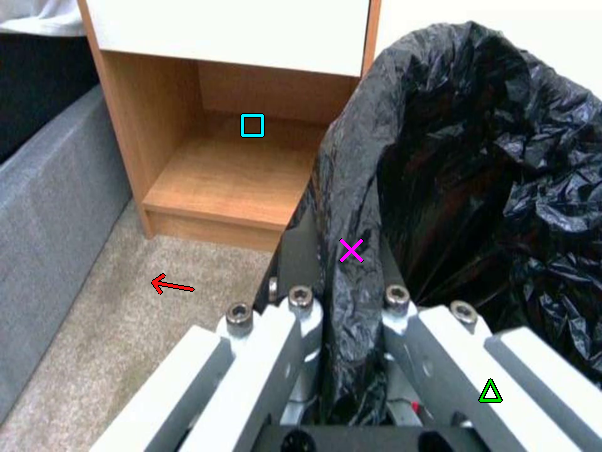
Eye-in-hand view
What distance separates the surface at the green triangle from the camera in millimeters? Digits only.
62

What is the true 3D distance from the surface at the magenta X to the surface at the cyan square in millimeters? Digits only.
691

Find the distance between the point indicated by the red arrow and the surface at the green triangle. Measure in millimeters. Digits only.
572

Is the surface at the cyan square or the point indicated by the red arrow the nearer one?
point indicated by the red arrow

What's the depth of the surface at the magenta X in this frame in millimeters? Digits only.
99

